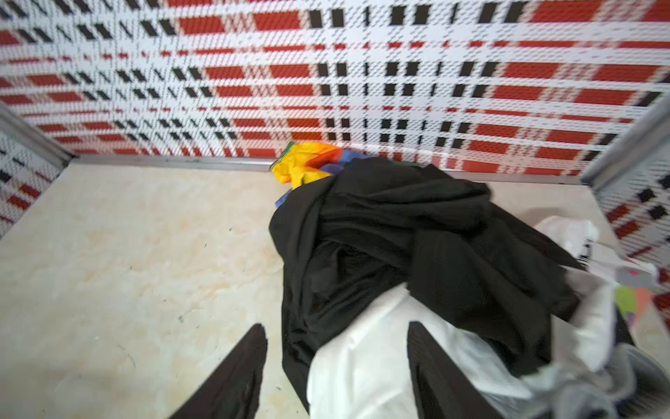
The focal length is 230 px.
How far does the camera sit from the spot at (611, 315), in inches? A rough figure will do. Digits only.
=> 7
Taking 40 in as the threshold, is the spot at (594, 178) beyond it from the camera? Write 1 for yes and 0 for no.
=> 0
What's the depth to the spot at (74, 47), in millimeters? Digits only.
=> 386
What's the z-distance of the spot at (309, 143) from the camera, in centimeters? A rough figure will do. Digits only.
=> 51
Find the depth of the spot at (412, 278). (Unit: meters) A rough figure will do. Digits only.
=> 0.20
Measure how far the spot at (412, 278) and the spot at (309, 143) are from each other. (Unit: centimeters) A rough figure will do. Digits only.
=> 38
